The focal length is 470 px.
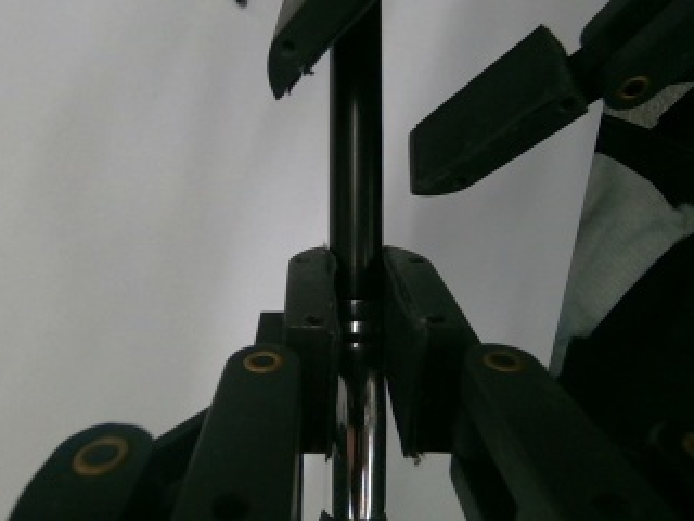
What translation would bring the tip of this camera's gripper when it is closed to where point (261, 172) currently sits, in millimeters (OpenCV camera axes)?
(-38, -46, 88)

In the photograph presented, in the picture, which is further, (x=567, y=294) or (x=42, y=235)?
(x=567, y=294)

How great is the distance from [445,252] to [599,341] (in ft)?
0.612

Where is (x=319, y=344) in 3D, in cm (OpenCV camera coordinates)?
(-0.4, 1.3, 7.4)

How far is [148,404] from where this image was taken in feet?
0.593

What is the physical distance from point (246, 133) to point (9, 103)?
4.13 inches

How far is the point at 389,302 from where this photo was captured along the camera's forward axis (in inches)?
3.53

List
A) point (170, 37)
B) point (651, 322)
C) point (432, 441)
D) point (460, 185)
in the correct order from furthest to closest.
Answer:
point (651, 322), point (170, 37), point (460, 185), point (432, 441)

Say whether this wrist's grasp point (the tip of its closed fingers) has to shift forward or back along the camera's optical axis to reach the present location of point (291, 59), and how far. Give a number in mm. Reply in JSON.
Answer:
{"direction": "back", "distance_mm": 27}

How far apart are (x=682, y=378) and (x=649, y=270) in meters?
0.090

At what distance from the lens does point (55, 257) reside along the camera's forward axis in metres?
0.185

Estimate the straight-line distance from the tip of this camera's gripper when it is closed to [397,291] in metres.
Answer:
0.029

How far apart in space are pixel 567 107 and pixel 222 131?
0.482ft

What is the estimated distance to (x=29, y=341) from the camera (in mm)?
179

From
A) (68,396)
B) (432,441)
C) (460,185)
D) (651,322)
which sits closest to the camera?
(432,441)

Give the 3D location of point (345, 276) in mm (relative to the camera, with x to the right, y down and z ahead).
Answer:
(0, 3, 91)

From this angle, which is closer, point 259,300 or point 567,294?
point 259,300

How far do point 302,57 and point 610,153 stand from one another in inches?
17.98

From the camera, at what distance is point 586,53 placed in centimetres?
9.9

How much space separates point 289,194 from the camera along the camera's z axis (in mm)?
202

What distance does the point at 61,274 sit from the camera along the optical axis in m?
0.185

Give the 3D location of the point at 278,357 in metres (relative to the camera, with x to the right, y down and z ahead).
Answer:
(-0.010, 0.015, 0.071)

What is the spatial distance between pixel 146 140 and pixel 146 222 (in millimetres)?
37

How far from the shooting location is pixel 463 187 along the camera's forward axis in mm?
118

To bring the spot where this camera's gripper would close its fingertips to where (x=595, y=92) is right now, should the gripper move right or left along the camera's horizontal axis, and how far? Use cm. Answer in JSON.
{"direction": "right", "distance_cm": 4.9}

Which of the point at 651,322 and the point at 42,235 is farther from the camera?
the point at 651,322

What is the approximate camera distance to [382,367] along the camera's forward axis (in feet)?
0.302
